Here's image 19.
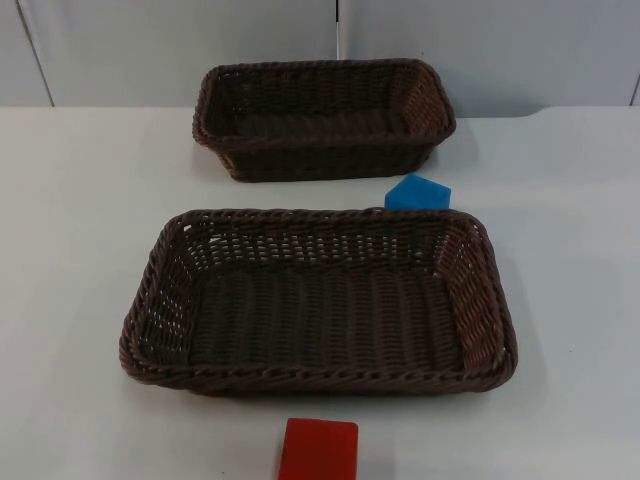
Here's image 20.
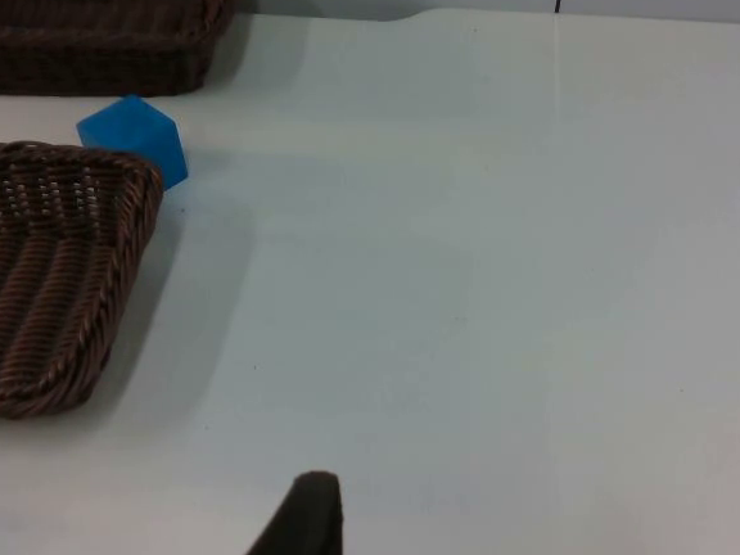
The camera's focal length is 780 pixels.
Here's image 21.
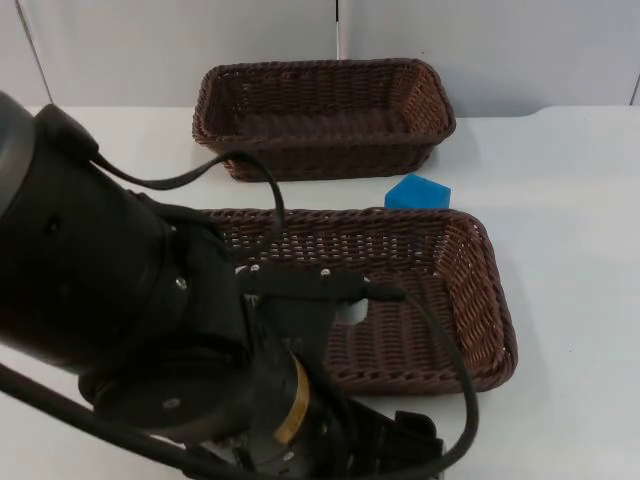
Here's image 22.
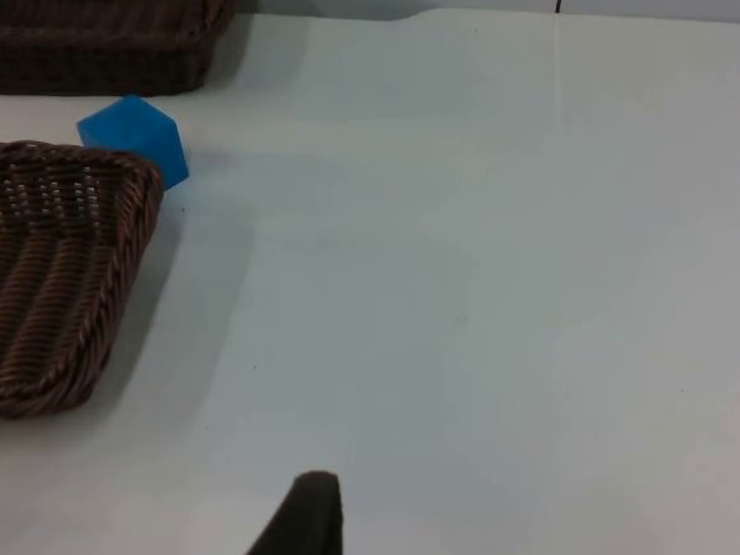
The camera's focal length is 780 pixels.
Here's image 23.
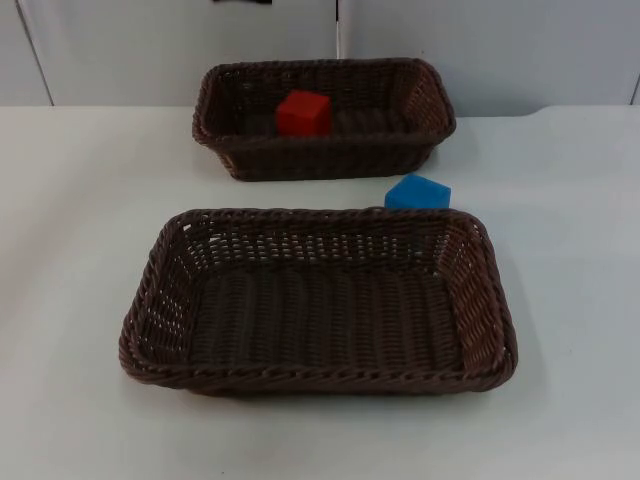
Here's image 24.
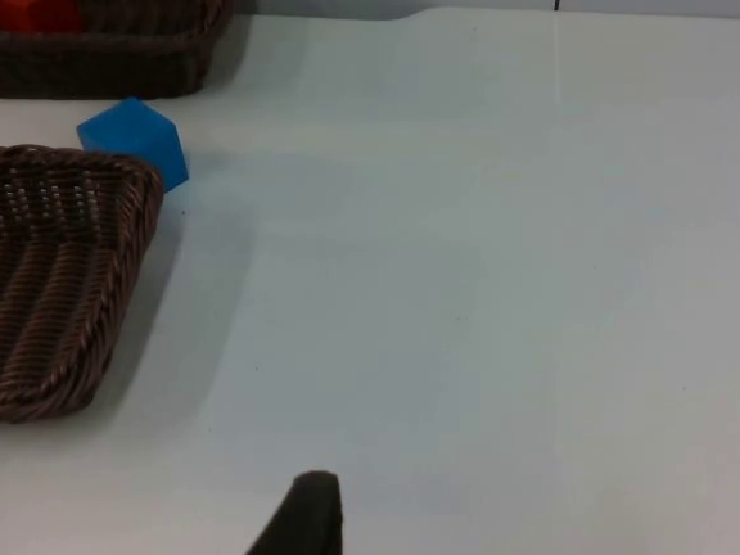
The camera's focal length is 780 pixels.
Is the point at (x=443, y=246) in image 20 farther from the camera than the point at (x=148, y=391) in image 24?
yes
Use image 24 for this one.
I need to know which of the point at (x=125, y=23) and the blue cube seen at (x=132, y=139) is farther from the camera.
the point at (x=125, y=23)
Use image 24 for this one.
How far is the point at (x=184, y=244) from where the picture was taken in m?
approx. 0.543 m
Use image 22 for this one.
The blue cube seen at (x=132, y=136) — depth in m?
approx. 0.542 m
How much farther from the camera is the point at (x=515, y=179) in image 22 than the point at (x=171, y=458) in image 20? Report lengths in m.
0.151 m
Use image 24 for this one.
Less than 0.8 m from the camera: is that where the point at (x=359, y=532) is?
yes
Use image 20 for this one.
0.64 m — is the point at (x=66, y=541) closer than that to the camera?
yes
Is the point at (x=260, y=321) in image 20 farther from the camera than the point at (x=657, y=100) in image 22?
no
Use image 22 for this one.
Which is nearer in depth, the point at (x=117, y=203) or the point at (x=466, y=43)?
the point at (x=117, y=203)
